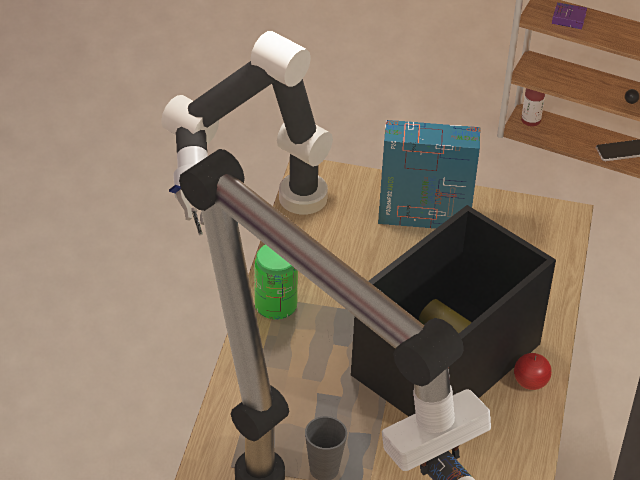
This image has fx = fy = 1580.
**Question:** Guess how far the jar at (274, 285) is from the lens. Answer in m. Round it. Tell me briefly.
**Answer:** It's 2.9 meters away.

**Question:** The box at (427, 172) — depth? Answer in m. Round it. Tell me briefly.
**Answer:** Depth: 3.0 meters.

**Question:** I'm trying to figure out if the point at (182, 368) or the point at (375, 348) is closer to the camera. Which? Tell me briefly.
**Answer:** Looks like the point at (375, 348).

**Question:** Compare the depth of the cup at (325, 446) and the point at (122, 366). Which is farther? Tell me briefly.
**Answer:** It would be the point at (122, 366).

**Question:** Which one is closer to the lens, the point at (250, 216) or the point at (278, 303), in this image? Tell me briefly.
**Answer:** Going with the point at (250, 216).

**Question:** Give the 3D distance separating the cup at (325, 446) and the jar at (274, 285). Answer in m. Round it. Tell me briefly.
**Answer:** 0.3 meters

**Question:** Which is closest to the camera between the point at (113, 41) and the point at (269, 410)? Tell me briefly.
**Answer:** The point at (269, 410) is nearer.

